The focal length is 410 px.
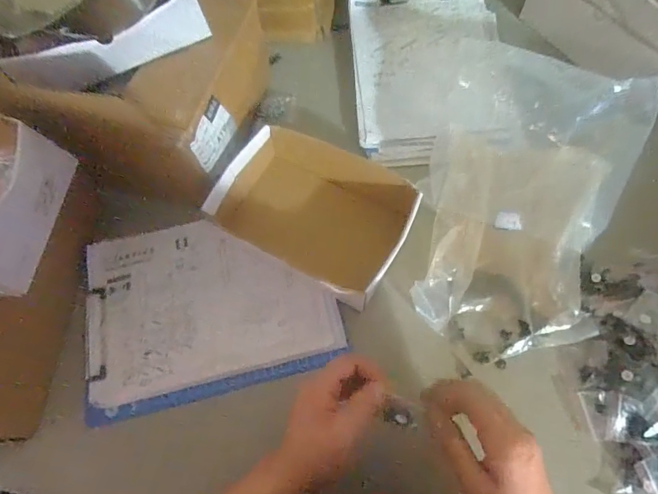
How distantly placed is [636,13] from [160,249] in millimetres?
707

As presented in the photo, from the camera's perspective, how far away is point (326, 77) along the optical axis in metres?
0.688

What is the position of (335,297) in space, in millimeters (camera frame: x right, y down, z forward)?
(8, 62, 507)

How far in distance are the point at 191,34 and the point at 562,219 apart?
1.619 feet

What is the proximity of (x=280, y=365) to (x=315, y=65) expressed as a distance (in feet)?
1.581

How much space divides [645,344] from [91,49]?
0.679 m

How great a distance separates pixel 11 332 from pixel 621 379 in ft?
2.177

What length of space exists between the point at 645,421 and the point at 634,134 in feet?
0.984

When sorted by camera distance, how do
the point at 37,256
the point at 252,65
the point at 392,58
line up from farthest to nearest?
the point at 392,58 > the point at 252,65 > the point at 37,256

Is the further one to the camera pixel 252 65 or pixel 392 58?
pixel 392 58

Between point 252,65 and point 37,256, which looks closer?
point 37,256

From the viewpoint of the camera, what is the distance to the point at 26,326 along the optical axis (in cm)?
47.2

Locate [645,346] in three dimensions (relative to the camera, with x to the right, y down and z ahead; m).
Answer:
(0.339, 0.106, 0.441)

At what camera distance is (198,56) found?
1.699ft

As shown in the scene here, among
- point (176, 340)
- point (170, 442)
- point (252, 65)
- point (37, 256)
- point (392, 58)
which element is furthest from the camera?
point (392, 58)

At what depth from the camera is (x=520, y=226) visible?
476 mm

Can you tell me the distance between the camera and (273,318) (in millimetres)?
502

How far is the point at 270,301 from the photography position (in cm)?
50.9

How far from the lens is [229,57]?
1.717ft

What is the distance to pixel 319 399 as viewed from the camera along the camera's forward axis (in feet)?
1.203

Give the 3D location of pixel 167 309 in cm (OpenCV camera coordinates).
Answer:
(-20.2, 7.8, 51.6)

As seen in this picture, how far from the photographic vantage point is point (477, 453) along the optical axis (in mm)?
329
